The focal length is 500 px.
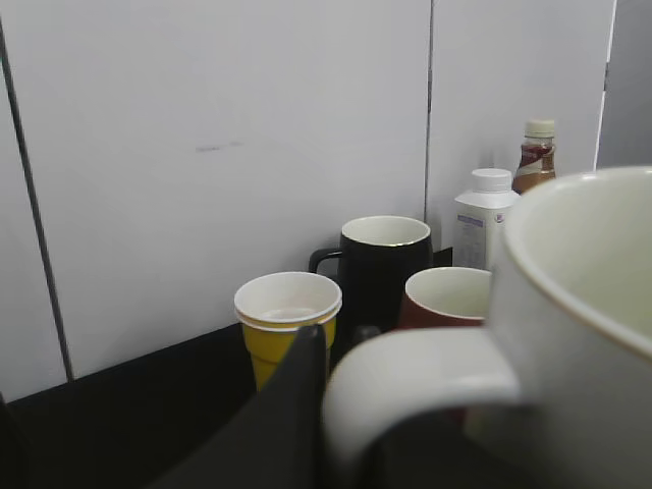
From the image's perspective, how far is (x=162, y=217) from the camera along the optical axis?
1.347ft

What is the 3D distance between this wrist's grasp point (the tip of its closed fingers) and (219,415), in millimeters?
258

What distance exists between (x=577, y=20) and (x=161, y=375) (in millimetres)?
706

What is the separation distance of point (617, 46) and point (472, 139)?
344 millimetres

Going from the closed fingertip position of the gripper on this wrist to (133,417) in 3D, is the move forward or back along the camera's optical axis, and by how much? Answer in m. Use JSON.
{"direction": "forward", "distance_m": 0.224}

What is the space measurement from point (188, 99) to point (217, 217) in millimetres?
102

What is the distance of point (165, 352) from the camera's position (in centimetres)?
42.0

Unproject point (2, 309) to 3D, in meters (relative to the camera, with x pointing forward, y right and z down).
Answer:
(0.355, -0.227, 0.057)

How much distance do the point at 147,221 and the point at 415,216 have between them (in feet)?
1.043

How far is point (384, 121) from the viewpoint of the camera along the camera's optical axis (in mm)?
536

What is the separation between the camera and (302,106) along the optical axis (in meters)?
0.469

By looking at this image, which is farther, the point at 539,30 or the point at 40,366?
the point at 539,30

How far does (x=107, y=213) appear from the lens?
0.383 m

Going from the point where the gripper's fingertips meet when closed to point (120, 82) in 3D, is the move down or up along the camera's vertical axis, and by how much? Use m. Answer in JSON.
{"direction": "up", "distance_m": 0.141}

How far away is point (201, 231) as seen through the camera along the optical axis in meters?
0.434

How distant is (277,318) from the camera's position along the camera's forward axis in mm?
340

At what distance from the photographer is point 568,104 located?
75.0 centimetres

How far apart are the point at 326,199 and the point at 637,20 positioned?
599 mm

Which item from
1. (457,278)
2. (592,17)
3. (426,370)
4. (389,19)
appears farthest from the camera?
(592,17)

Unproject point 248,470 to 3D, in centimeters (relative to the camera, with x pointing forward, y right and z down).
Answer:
(6.4, -1.0, 3.1)

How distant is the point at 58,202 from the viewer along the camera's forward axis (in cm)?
36.0

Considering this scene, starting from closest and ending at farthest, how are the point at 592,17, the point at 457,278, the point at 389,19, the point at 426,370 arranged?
the point at 426,370 → the point at 457,278 → the point at 389,19 → the point at 592,17

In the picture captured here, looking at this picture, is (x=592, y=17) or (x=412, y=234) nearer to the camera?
(x=412, y=234)

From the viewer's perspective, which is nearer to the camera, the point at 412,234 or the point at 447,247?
the point at 412,234

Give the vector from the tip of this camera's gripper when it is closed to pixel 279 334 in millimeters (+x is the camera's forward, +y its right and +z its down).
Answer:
(197, -32, 32)

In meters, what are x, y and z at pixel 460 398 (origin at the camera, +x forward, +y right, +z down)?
(0.076, 0.020, 0.026)

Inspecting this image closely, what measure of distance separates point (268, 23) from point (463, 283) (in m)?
0.268
